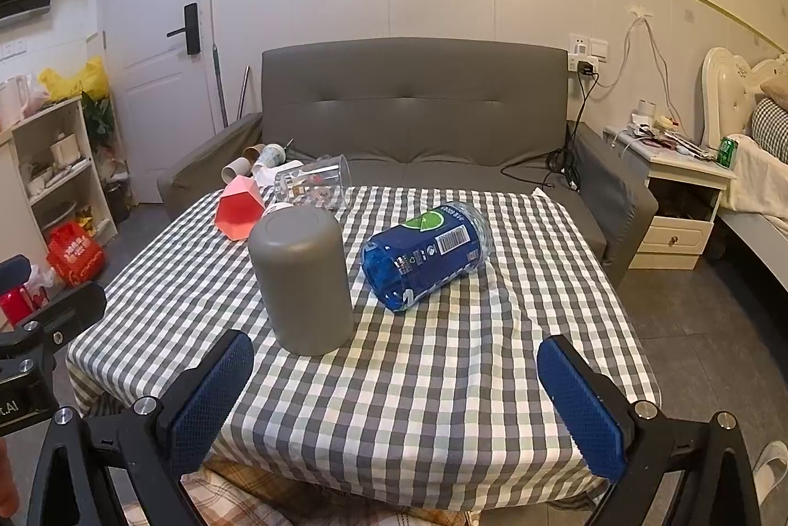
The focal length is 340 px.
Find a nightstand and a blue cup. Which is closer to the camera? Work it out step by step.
Nightstand: pixel (674, 190), depth: about 97.9 cm
Blue cup: pixel (425, 249), depth: about 27.7 cm
Compare the depths: 27.7 < 97.9
Answer: blue cup
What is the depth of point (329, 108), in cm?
118.8
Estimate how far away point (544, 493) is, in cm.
19.0
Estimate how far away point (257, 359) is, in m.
0.25
